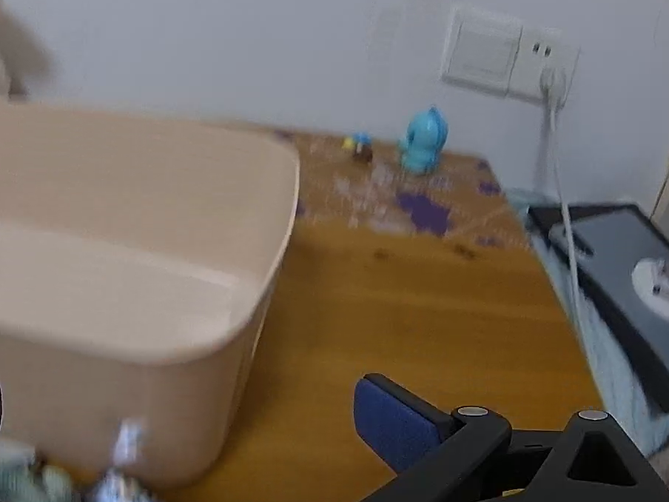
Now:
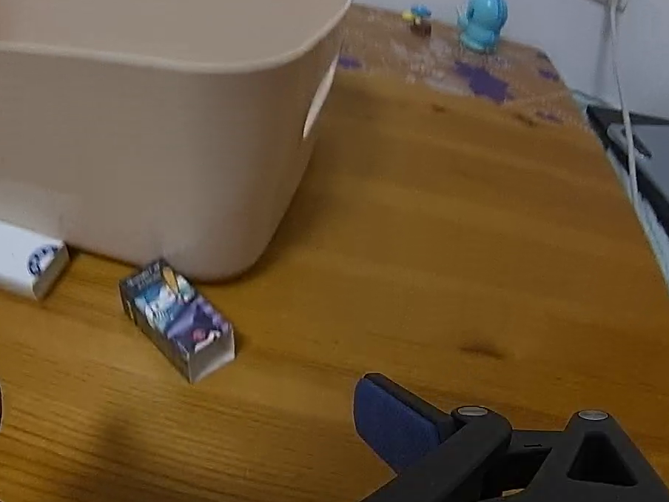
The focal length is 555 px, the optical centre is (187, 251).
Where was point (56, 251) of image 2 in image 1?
[29, 458]
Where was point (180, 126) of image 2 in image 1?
[139, 392]
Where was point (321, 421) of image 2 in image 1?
out of view
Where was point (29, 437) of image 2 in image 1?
out of view
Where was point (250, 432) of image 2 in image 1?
out of view
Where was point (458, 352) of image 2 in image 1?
out of view
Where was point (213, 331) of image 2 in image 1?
out of view
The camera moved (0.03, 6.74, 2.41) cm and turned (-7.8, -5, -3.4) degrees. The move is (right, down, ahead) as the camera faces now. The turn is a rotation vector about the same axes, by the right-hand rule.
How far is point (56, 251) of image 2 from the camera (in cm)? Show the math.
Match in image 1: (29, 458)
Lens distortion: too large to triangulate
Depth by eye ≈ 25.8 cm
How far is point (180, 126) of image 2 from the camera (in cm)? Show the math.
Match in image 1: (139, 392)
Lens distortion: small
Corrected for the turn = (139, 392) rotated by (7.8, 5, 3.4) degrees = (182, 312)
Parallax in y = 312 − 126 = 186 px
Pixels from centre = 312 − 251 = 61 px
Depth = (focal length × move down − pixels from centre × move ahead) ÷ parallax = (555 × 6.74 − 61 × 2.41) ÷ 186 = (3740.7 − 147.01) ÷ 186 = 3593.69 ÷ 186 = 19.3 cm
